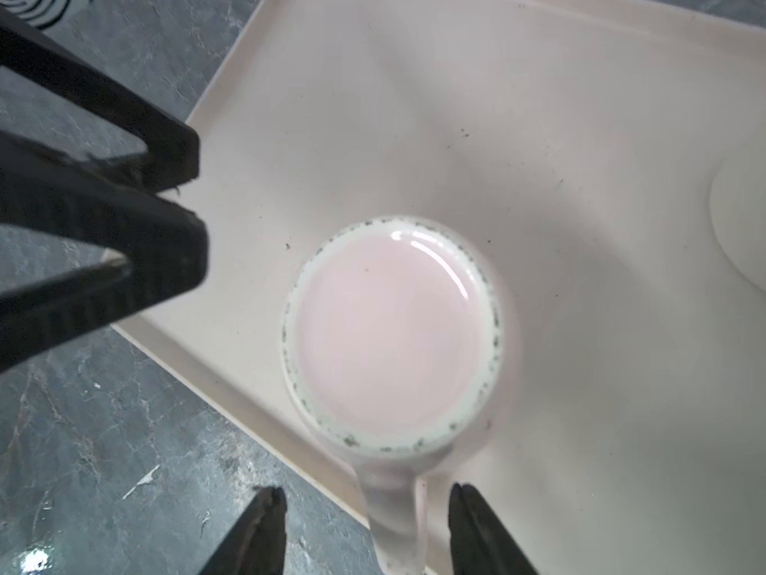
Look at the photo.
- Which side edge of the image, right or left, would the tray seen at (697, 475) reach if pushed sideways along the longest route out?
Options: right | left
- left
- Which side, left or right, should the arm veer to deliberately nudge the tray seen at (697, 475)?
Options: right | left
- right
